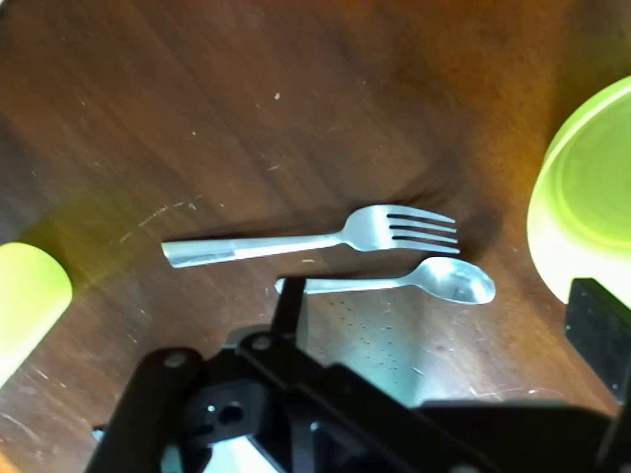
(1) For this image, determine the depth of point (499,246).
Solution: 10.3 inches
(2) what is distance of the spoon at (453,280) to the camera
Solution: 10.9 inches
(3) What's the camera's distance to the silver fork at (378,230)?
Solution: 10.7 inches
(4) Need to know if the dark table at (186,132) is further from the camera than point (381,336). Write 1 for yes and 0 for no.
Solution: 0
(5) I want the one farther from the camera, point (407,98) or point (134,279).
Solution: Point (134,279)
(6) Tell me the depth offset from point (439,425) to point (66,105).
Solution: 7.9 inches
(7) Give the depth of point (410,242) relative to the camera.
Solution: 10.7 inches
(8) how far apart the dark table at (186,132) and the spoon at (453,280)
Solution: 6.8 inches
